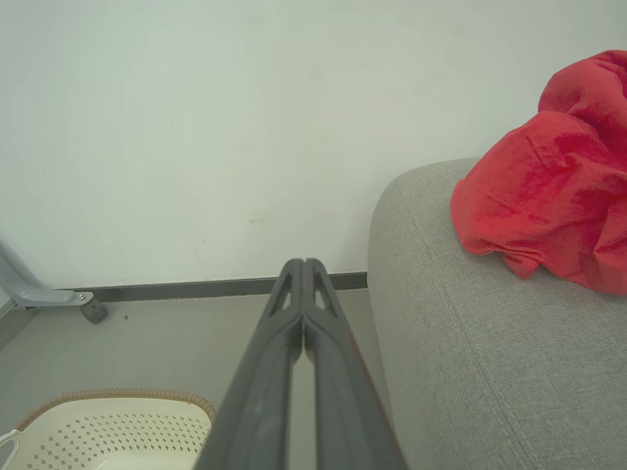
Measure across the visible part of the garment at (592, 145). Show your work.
Real size ≈ 18.4 cm
Endpoints: (592, 57), (592, 288)
Apparent size = 288 − 57 = 231 px
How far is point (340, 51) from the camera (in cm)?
48.6
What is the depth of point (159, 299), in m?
0.819
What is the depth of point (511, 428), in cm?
20.7
